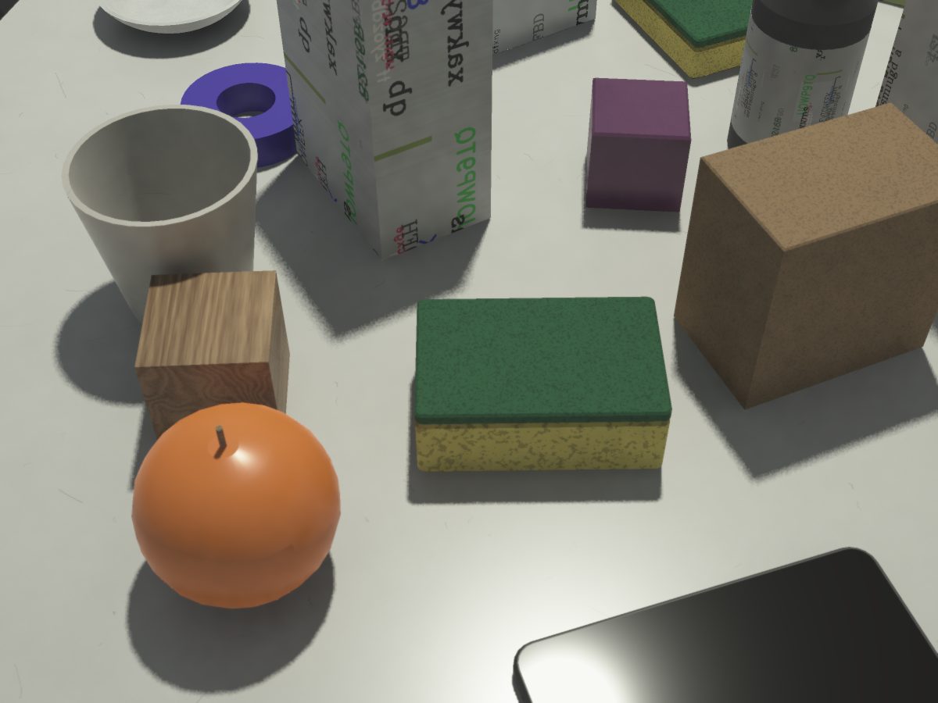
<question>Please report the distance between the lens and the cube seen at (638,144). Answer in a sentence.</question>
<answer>The cube seen at (638,144) is at a depth of 23.6 inches.</answer>
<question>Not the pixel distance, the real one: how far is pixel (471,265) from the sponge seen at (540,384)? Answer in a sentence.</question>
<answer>The 3D distance between pixel (471,265) and the sponge seen at (540,384) comes to 4.8 inches.</answer>
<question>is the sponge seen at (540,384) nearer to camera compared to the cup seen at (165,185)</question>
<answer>Yep</answer>
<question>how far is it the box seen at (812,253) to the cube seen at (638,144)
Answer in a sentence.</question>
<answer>Going straight from the box seen at (812,253) to the cube seen at (638,144) covers 5.7 inches.</answer>
